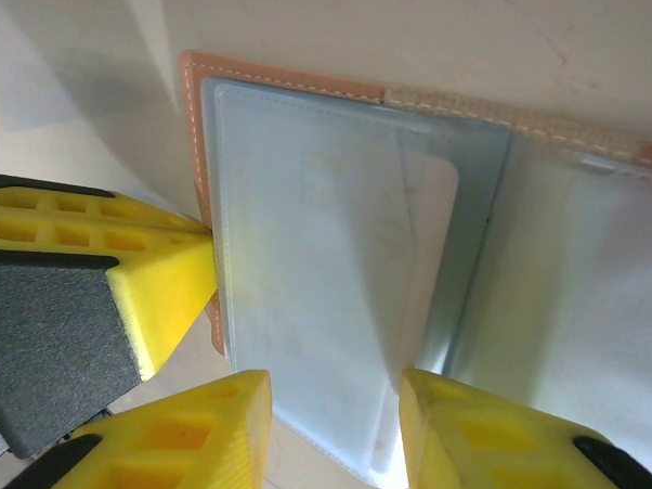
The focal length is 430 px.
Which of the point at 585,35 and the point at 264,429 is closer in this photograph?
the point at 585,35

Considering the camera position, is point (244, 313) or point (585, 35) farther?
point (244, 313)

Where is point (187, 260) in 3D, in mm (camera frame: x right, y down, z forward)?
(-37, 4, 116)

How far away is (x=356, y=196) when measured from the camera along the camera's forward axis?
8.1 centimetres

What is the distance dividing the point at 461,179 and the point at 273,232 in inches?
1.79

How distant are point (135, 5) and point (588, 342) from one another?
0.14 m

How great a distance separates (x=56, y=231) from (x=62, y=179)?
0.11 metres

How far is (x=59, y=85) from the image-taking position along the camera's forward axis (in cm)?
16.2

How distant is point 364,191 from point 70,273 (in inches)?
2.58

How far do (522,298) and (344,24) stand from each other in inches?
2.51

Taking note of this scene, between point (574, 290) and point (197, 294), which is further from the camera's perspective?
point (197, 294)

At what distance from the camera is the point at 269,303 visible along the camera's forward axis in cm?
11.0

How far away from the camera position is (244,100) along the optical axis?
0.09 meters

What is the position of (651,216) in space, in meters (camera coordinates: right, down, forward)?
(0.050, -0.004, 0.064)

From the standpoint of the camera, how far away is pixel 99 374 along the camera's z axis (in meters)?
0.11

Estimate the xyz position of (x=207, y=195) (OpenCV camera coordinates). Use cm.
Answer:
(-3.5, -1.4, 12.5)

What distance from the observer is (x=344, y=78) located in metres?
0.09

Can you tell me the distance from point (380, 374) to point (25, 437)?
8.7cm

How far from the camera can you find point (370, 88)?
0.276 ft

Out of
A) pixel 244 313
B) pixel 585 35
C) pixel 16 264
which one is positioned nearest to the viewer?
pixel 585 35

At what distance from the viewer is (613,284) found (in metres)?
0.07

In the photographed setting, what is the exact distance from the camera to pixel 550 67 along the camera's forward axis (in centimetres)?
6.5

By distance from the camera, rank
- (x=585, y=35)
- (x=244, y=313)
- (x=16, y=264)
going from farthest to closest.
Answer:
1. (x=244, y=313)
2. (x=16, y=264)
3. (x=585, y=35)
